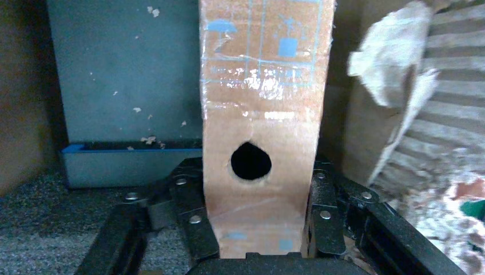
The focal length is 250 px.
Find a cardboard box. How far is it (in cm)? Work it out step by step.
Location: (263, 114)
Edges: (203, 129), (318, 129)
Span in pixels = 318 - 203 = 115 px
Actual span ≈ 4.7 cm
Distance from the camera = focal length · actual span / span in pixels = 250 · 4.7 / 115 = 10.2 cm
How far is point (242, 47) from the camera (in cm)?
9.1
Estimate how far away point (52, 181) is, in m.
0.234
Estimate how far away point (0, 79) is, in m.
0.201
